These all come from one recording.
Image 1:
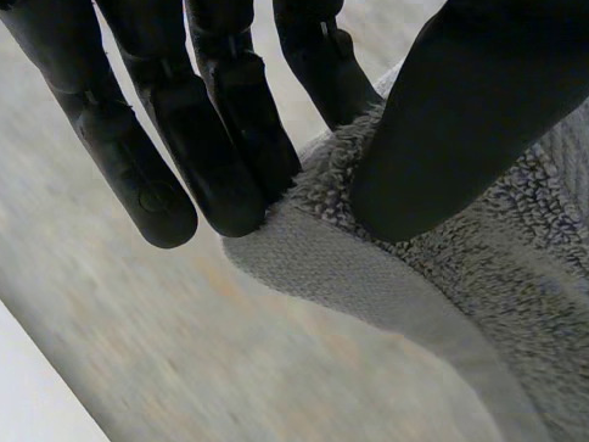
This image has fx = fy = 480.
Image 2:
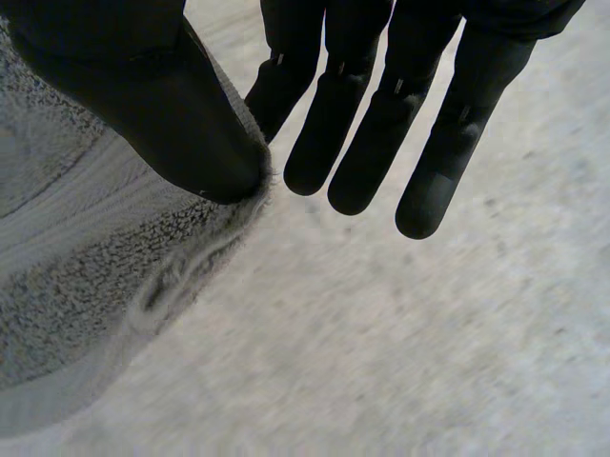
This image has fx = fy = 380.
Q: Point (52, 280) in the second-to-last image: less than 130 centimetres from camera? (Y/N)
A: Y
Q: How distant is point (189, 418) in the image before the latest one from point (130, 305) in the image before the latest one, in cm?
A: About 15.7 centimetres apart.
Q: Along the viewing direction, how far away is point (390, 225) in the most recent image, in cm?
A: Approximately 56.3 centimetres.
